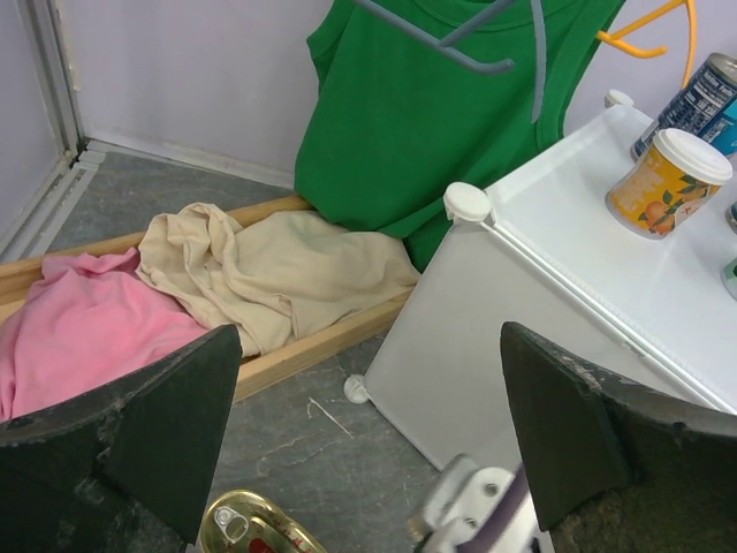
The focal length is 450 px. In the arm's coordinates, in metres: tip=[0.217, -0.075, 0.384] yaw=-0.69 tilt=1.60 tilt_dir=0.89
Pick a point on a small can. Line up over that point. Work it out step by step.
Small can: pixel (682, 169)
Where the gripper would land: (256, 542)
Error right in the picture ~ 0.262 m
Error up in the picture ~ 0.211 m
Picture right, in the arm's axes = (cos(yaw), sin(yaw)) = (cos(-0.69), sin(-0.69)) = (0.771, -0.637)
Picture up, in the arm's axes = (-sin(yaw), cos(yaw)) = (0.637, 0.771)
Move = error right * picture right + error up * picture up = 0.262 * (0.771, -0.637) + 0.211 * (0.637, 0.771) = (0.336, -0.004) m
New position = tip + move = (0.217, -0.075) + (0.336, -0.004) = (0.553, -0.079) m
Length of the move = sqrt(0.336**2 + (-0.004)**2) = 0.336 m
Lined up before the move (within 0.02 m)? 0.336 >= 0.02, so no
